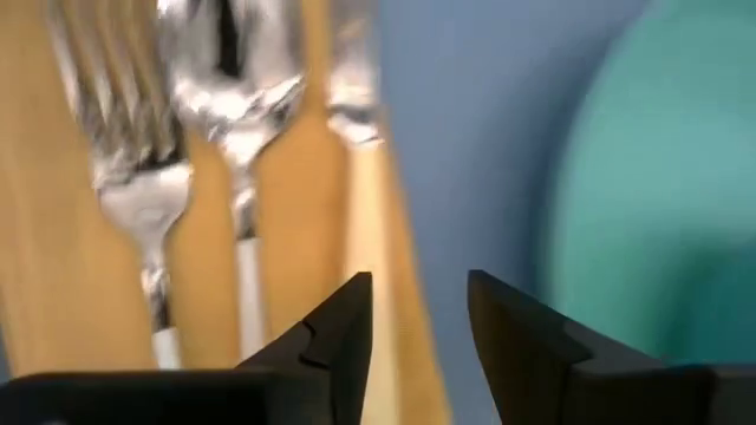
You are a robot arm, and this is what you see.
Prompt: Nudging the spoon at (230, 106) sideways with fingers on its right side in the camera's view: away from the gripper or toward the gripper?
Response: Away from the gripper.

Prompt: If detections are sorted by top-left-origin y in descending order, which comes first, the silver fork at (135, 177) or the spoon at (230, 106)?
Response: The silver fork.

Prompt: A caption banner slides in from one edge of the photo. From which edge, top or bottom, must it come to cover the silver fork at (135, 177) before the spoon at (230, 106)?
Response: Bottom.

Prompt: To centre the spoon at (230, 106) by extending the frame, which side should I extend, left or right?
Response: Left.

